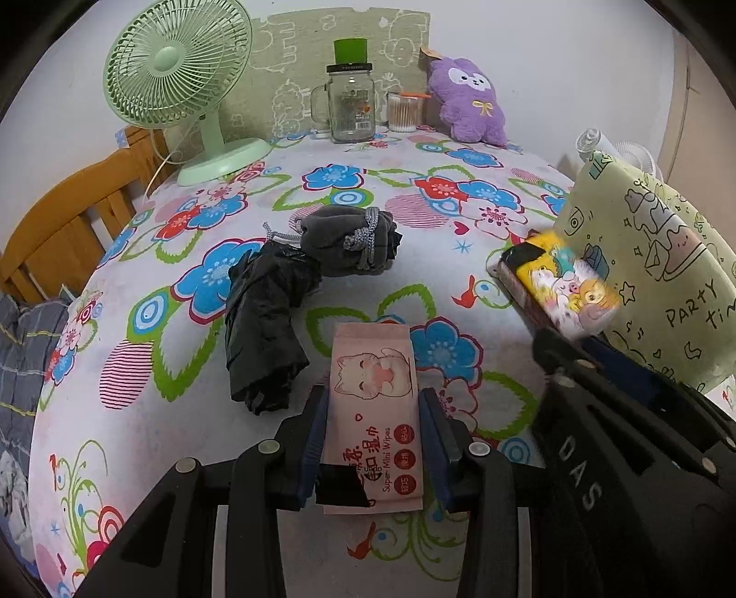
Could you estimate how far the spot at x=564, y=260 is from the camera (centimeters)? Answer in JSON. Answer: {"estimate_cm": 13.8}
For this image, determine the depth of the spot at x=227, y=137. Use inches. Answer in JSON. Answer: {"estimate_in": 16.8}
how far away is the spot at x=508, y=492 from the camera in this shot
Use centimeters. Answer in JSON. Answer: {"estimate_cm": 5.5}
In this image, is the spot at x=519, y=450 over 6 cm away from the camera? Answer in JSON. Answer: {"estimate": true}
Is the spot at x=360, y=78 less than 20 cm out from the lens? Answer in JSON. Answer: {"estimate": false}
